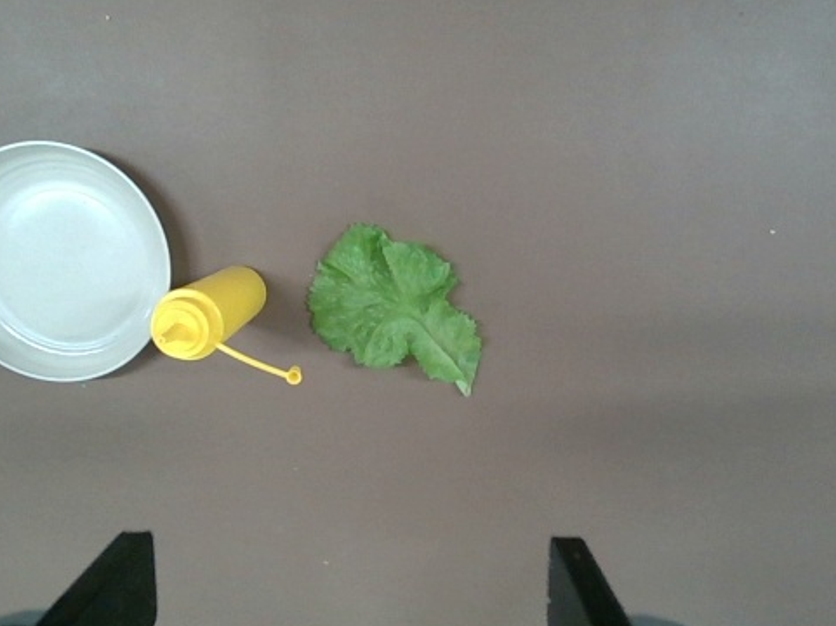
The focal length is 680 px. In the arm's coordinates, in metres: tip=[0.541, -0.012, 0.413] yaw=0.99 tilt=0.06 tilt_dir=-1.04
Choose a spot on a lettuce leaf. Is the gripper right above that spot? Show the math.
Lettuce leaf: pixel (381, 308)
Going straight down, the gripper lands at: (397, 298)
Offset right in the image ≈ -0.013 m
Offset up in the image ≈ -0.009 m
Image right, in the arm's axes = (cos(yaw), sin(yaw)) = (cos(0.99), sin(0.99)) = (0.549, 0.836)
Image up, in the arm's axes = (-sin(yaw), cos(yaw)) = (-0.836, 0.549)
Move = offset right × image right + offset up × image up = -0.013 × (0.549, 0.836) + (-0.009) × (-0.836, 0.549) = (0.000, -0.016) m
Target = tip + move = (0.541, -0.012) + (0.000, -0.016) = (0.541, -0.028) m
Length of the move = √(0.000² + (-0.016)²) = 0.016 m
Lined up (within 0.02 m)? 0.016 < 0.02, so yes
